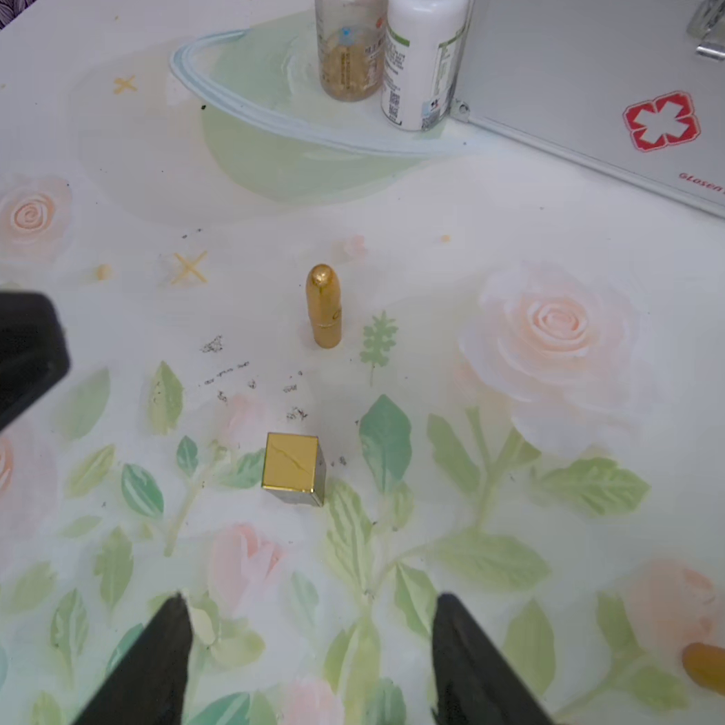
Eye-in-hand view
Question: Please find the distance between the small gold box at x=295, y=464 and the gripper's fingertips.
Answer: 4.1 inches

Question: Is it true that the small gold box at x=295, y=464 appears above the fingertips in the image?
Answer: yes

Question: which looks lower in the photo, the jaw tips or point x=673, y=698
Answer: point x=673, y=698

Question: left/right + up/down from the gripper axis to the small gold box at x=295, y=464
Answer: 0.3 inches to the left / 1.7 inches down

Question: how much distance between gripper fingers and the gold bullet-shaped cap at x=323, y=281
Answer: 6.4 inches

